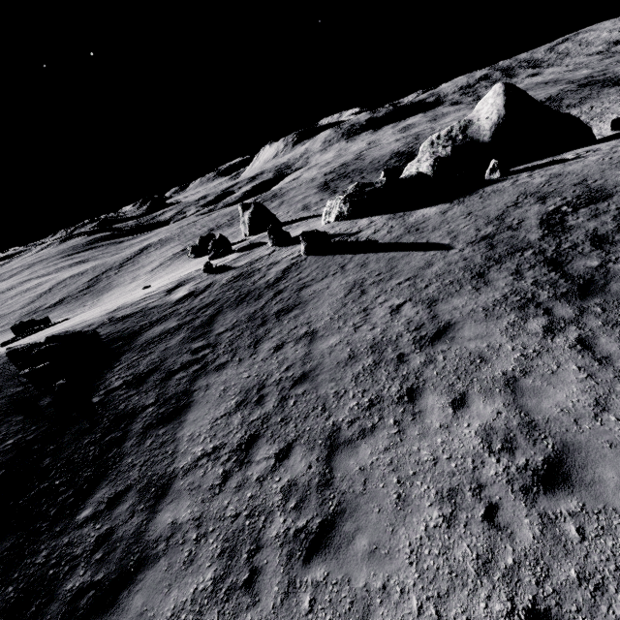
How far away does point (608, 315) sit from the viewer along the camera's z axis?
7652 millimetres

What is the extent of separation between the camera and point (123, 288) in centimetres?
4875

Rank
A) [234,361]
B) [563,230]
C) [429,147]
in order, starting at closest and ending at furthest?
[234,361], [563,230], [429,147]

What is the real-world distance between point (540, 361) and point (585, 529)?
3.54m

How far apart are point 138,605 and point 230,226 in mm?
61283

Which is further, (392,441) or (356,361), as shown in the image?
(356,361)

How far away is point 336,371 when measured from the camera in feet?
29.0

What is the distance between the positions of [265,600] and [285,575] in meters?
0.42

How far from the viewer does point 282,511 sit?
238 inches

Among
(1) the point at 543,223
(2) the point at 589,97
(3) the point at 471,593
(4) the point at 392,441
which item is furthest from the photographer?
(2) the point at 589,97

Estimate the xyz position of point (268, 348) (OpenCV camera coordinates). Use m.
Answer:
(-1.43, 1.33, 10.79)

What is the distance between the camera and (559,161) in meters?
20.0

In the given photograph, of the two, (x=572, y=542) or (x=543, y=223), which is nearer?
(x=572, y=542)

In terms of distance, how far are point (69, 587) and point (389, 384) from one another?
305 inches

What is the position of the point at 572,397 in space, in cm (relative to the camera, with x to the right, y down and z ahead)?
(526, 176, 622)

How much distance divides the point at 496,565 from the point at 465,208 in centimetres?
1613

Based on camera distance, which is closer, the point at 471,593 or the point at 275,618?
the point at 471,593

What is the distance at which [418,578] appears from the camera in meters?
4.63

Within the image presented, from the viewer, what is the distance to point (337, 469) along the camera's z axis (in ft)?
21.1

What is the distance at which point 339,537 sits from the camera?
5398 millimetres

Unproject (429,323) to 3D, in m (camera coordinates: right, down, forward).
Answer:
(3.64, 0.40, 9.42)

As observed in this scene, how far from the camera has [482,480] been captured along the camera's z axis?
17.9 feet

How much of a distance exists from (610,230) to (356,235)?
10636 mm
